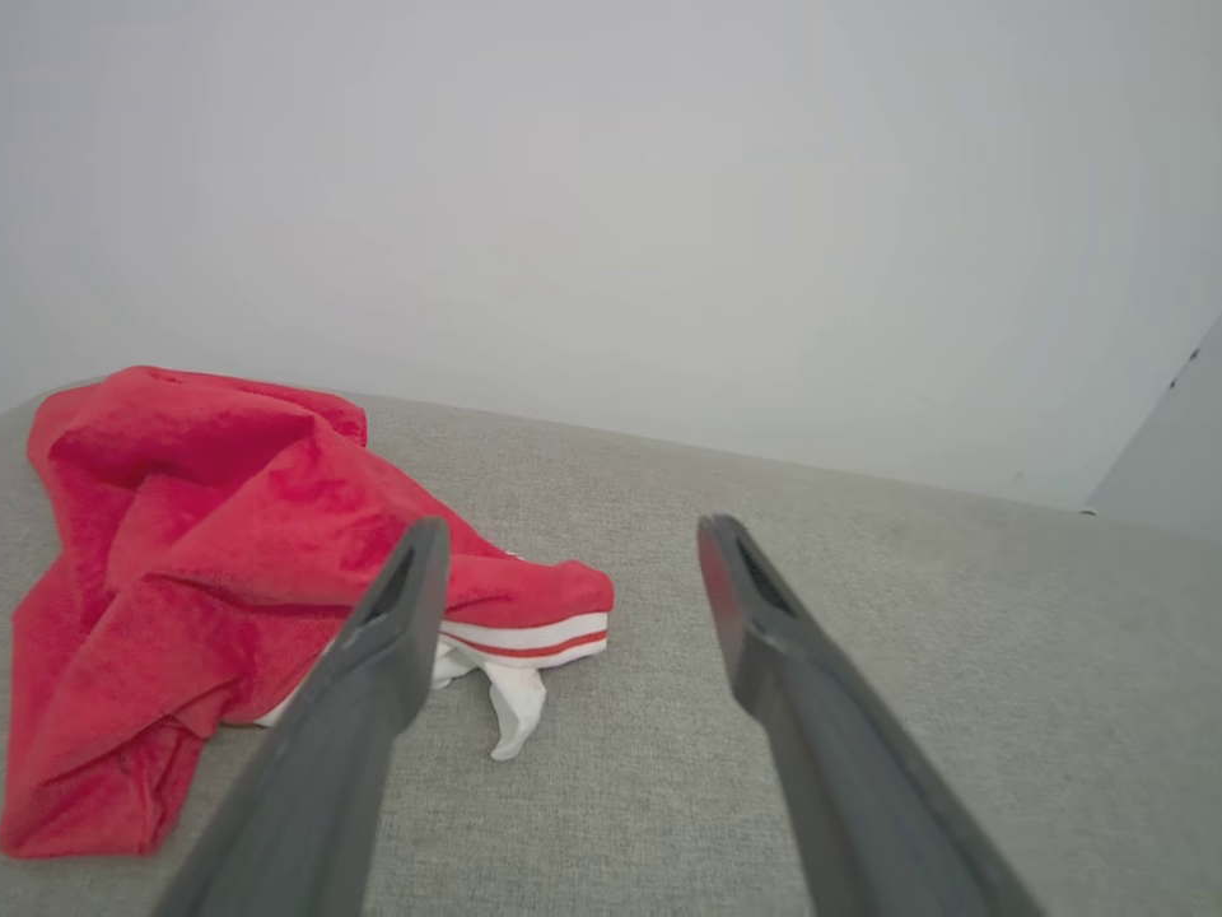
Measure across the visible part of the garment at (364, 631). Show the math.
Actual size ≈ 23.3 cm
Edges: (19, 607), (601, 648)
Size in pixels = √((601 - 19)² + (648 - 607)²) = 583 px
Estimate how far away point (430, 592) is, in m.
0.09
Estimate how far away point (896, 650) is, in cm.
30.9
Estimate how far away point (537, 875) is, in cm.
19.8
